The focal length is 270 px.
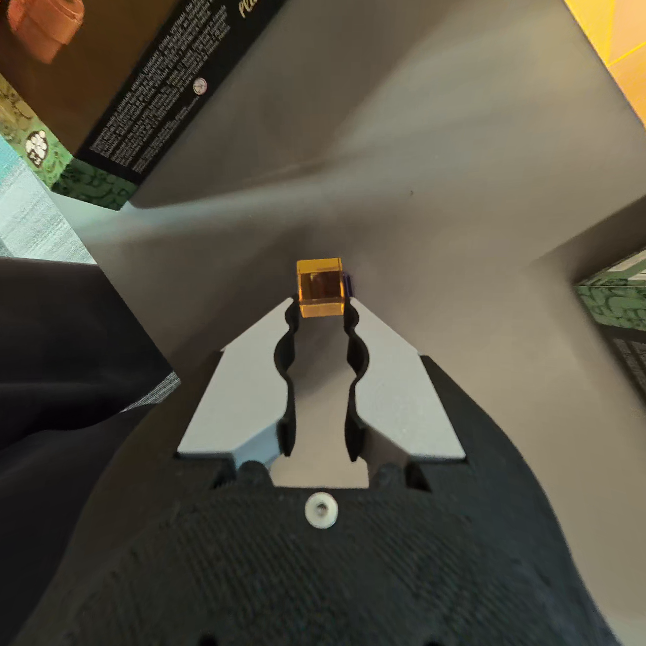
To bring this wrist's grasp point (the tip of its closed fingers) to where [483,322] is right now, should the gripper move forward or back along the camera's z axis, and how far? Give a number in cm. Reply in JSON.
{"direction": "forward", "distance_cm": 5.9}

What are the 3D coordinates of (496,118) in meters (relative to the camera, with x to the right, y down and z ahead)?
(0.121, -0.142, 0.189)

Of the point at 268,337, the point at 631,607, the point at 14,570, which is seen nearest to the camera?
the point at 268,337

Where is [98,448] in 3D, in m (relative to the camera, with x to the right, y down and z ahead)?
(-0.165, 0.093, 0.200)

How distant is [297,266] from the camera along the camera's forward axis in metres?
0.148

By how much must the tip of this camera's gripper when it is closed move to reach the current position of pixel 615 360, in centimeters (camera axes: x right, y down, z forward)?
(21.5, 4.2, 4.6)

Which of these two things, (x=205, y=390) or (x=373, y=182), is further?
(x=373, y=182)

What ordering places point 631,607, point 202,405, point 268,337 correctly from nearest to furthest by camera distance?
1. point 202,405
2. point 268,337
3. point 631,607

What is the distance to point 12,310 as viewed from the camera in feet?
0.682

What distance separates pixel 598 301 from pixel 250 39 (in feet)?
1.012

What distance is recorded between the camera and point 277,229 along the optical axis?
22.7 cm

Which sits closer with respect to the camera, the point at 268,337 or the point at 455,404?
the point at 455,404

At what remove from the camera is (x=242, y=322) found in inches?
9.66

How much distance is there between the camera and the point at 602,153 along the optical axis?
0.181 metres

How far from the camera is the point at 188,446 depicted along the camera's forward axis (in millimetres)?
64

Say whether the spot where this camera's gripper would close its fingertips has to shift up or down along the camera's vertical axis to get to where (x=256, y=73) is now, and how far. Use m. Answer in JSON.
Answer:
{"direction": "up", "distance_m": 0.179}

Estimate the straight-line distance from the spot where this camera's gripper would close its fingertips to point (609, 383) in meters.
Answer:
0.228

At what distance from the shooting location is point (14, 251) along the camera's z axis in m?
1.106

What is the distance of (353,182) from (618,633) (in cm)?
43.9

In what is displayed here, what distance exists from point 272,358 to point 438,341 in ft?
0.556

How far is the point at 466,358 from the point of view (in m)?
0.218

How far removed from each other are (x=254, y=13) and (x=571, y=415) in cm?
37.5

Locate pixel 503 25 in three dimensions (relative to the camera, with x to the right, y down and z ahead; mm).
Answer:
(119, -197, 179)

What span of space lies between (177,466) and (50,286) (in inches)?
11.19

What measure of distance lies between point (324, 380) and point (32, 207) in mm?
1492

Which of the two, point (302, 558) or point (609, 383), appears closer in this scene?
point (302, 558)

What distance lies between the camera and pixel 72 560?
47 mm
